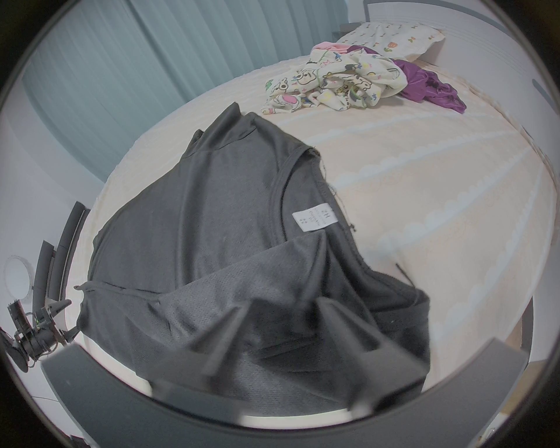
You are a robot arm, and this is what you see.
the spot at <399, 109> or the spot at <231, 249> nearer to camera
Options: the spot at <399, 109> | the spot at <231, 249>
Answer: the spot at <231, 249>
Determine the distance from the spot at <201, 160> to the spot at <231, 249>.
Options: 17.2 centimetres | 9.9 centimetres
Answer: 17.2 centimetres
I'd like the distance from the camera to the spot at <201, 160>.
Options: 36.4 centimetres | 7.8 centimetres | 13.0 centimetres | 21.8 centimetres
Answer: 21.8 centimetres
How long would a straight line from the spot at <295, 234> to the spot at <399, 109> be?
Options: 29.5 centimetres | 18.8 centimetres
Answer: 29.5 centimetres
